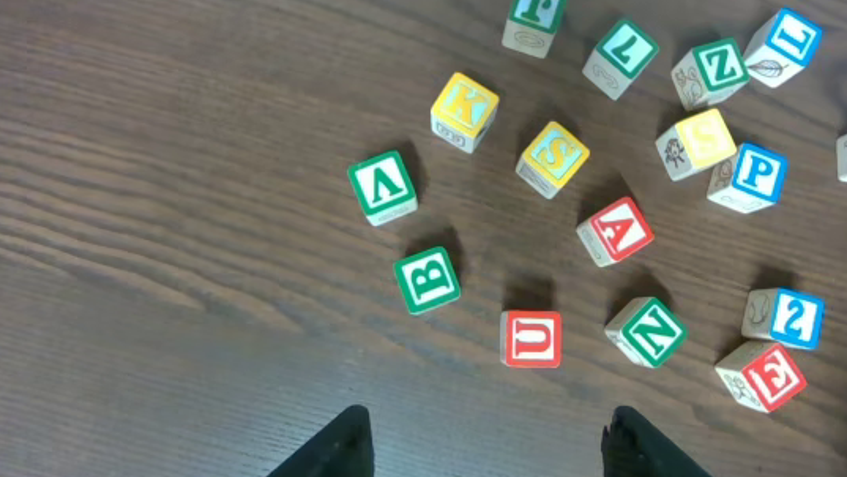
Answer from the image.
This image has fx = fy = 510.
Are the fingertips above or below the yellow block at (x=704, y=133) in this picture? In the picture, the fingertips are below the yellow block at (x=704, y=133).
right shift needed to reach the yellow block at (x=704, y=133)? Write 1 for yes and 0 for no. 1
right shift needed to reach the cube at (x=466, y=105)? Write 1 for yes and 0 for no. 0
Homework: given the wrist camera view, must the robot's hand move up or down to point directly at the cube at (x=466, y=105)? Up from the camera's view.
